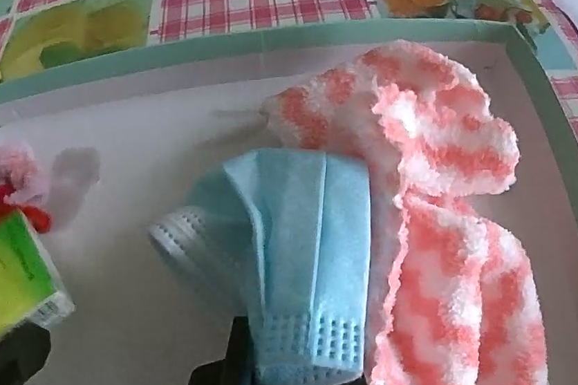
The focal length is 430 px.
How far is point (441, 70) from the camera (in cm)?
13.2
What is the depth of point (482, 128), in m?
0.128
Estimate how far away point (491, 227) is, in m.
0.125
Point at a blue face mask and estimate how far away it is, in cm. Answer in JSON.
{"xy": [269, 237], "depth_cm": 10.8}
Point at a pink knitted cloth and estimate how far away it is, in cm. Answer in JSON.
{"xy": [454, 352], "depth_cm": 11.4}
